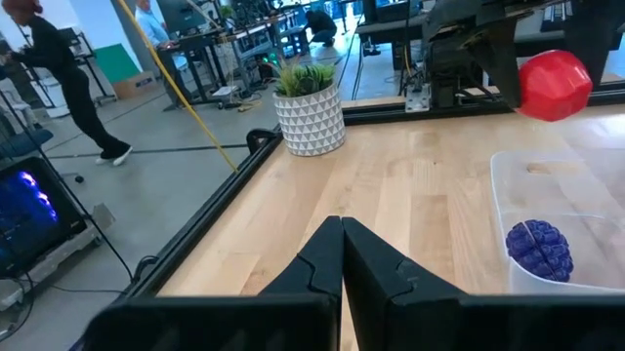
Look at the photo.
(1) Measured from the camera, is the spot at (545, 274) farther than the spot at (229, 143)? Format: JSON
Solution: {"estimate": false}
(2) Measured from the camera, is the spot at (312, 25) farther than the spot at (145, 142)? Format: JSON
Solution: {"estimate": true}
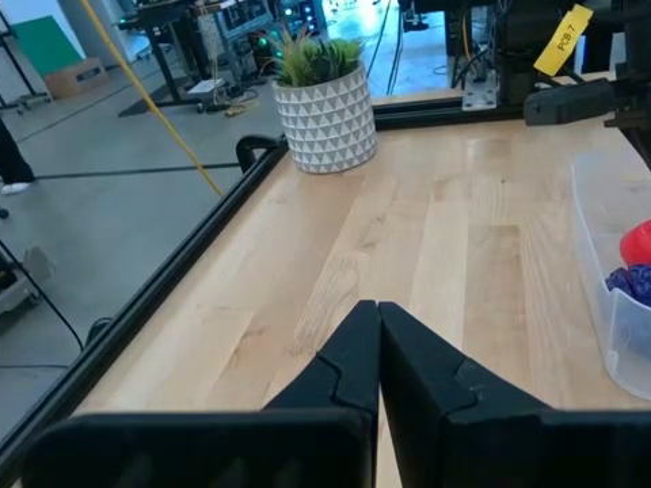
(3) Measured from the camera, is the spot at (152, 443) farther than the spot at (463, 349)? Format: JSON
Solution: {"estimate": false}
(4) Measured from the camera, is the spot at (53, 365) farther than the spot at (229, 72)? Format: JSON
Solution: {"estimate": false}
